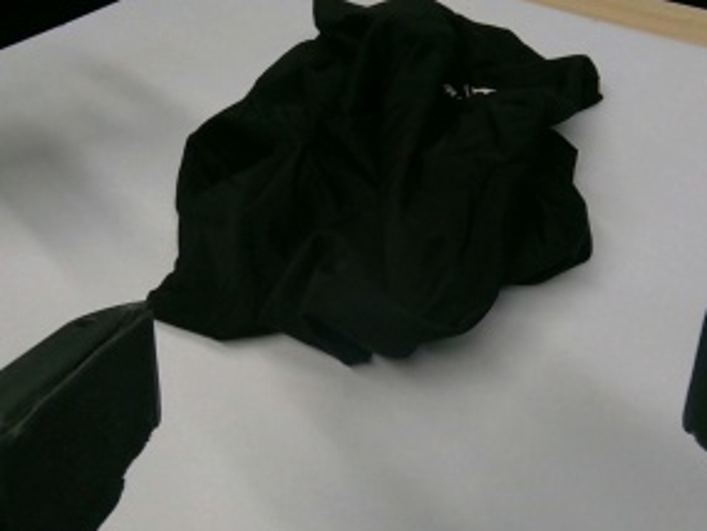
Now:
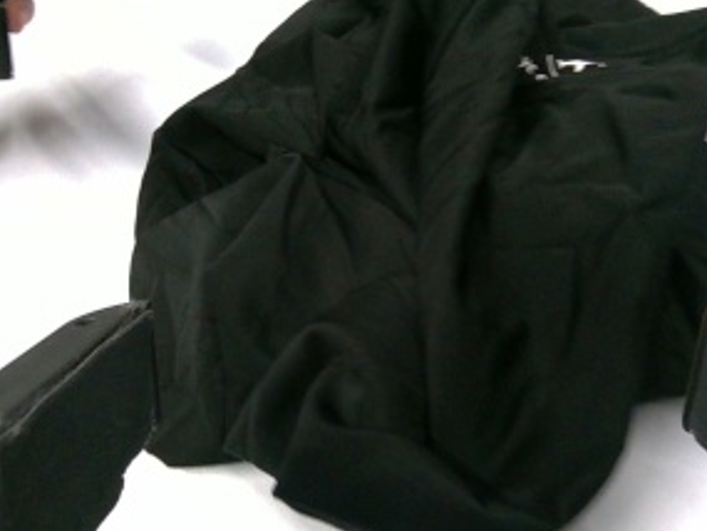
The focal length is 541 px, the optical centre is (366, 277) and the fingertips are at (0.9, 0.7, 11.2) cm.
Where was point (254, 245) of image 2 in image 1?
[274, 197]
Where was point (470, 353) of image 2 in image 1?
[409, 247]
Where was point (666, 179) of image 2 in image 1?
[520, 148]
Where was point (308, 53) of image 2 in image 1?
[300, 82]
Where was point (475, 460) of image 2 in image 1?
[415, 304]
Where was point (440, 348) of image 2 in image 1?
[392, 243]
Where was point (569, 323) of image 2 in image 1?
[466, 232]
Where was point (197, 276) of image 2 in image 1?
[233, 222]
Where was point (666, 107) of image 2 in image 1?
[520, 110]
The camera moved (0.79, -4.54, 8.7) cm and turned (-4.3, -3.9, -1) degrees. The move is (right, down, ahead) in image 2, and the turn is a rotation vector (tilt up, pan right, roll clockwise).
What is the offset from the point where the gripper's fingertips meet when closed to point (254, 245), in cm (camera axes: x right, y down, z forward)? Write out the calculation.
Match in image 1: (274, 197)
Lens distortion: small
Corrected for the turn = (274, 197) rotated by (4.3, 3.9, 1) degrees = (312, 155)
Shift in y = 155 - 245 = -90 px
Pixels from centre = 155 - 277 = -122 px
Depth = (focal length * move down - pixels from centre * move ahead) / shift = (541 * (-4.54) - (-122) * 8.7) / (-90) = (-2456.14 - (-1061.4)) / (-90) = -1394.74 / (-90) = 15.5 cm
Right of the camera = (x - centre x) * depth / focal length = (254 - 366) * 15.5 / 541 = -3.2 cm
Down from the camera = (y - centre y) * depth / focal length = (245 - 277) * 15.5 / 541 = -0.9 cm
Offset = (right, down, depth) - fingertips = (-3.2, -0.9, 15.5) - (0.9, 0.7, 11.2) = (-4.1, -1.6, 4.3) cm
Is that point where the fingertips would close? no
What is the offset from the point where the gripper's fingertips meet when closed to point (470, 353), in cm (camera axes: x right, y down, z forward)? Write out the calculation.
Match in image 1: (409, 247)
Lens distortion: small
Corrected for the turn = (409, 247) rotated by (4.3, 3.9, 1) degrees = (448, 207)
Shift in y = 207 - 353 = -146 px
Pixels from centre = 207 - 277 = -70 px
Depth = (focal length * move down - pixels from centre * move ahead) / shift = (541 * (-4.54) - (-70) * 8.7) / (-146) = (-2456.14 - (-609)) / (-146) = -1847.14 / (-146) = 12.7 cm
Right of the camera = (x - centre x) * depth / focal length = (470 - 366) * 12.7 / 541 = 2.4 cm
Down from the camera = (y - centre y) * depth / focal length = (353 - 277) * 12.7 / 541 = 1.8 cm
Offset = (right, down, depth) - fingertips = (2.4, 1.8, 12.7) - (0.9, 0.7, 11.2) = (1.5, 1.1, 1.5) cm
Is that point where the fingertips would close? maybe
